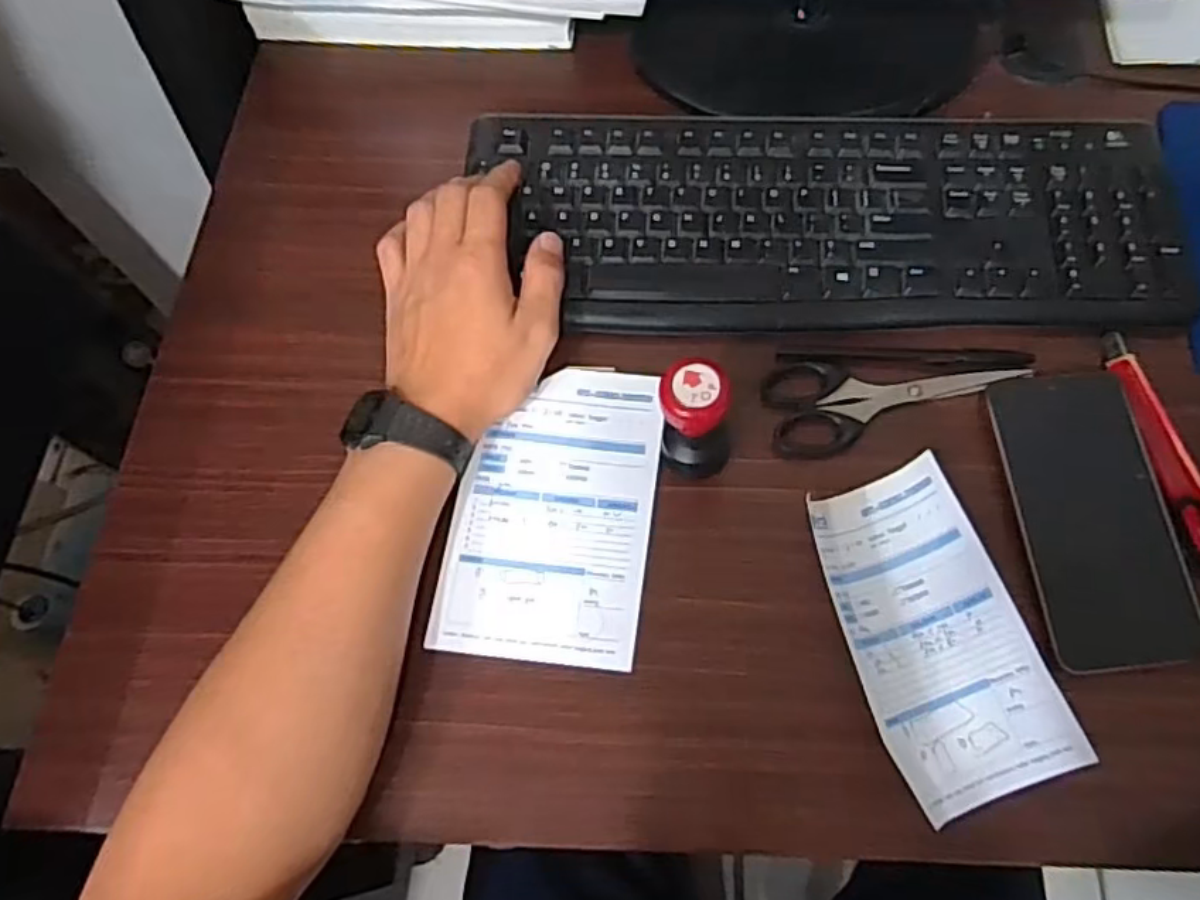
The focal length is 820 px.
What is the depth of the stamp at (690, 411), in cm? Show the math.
Edge pixels: (694, 358), (694, 479)
Physical span across the view: about 6.2 cm
Span in pixels = 479 - 358 = 121 px
Distance from the camera = focal length * physical span / span in pixels = 820 * 6.2 / 121 = 42.0 cm
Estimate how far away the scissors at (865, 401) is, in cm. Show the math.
Edge pixels: (769, 376), (1033, 374)
Physical span across the view: about 15.0 cm
Span in pixels = sqrt((1033 - 769)^2 + (376 - 374)^2) = 264 px
Distance from the camera = focal length * physical span / span in pixels = 820 * 15.0 / 264 = 46.6 cm
